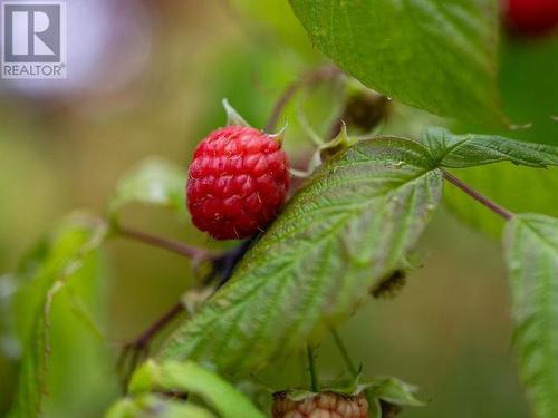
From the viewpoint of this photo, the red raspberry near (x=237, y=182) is 0.21 m away.
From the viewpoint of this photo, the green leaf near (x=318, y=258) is 0.19 m away.
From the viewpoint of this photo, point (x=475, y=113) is 0.18 m away.
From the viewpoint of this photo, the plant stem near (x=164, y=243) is 0.27 m away.
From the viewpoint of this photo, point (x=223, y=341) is 0.19 m away.
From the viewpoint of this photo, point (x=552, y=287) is 0.18 m away.
